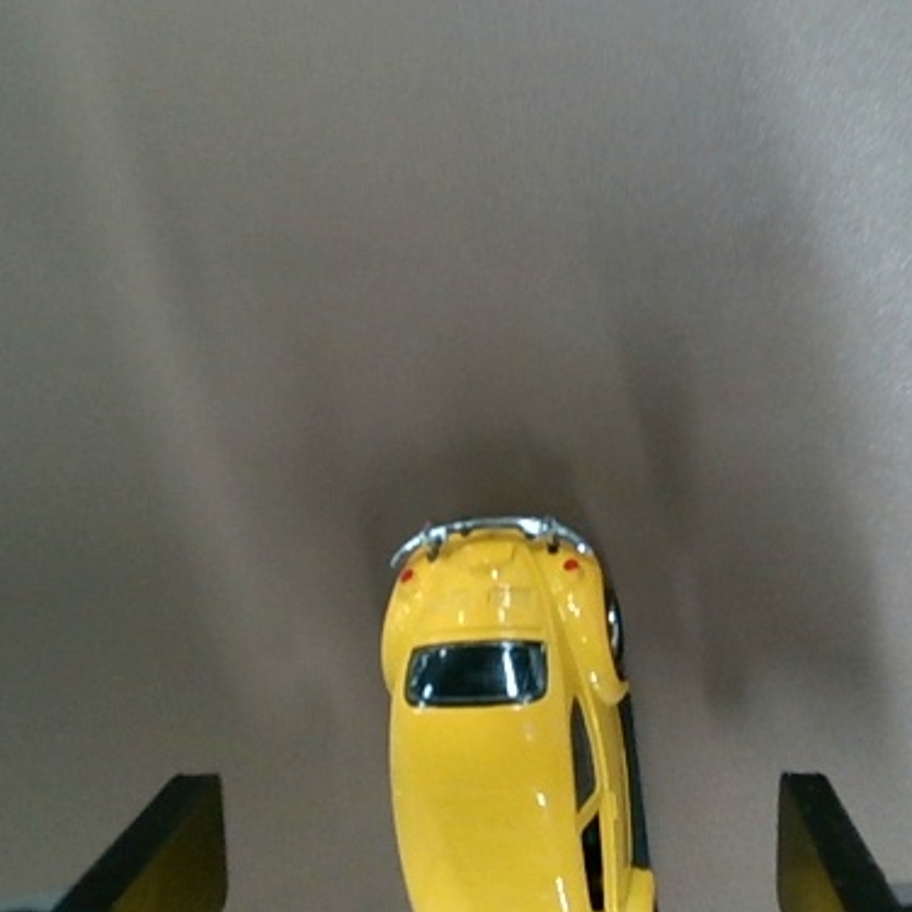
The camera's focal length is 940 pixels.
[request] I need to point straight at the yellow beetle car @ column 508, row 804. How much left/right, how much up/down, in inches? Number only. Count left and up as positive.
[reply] +0.0, -0.1
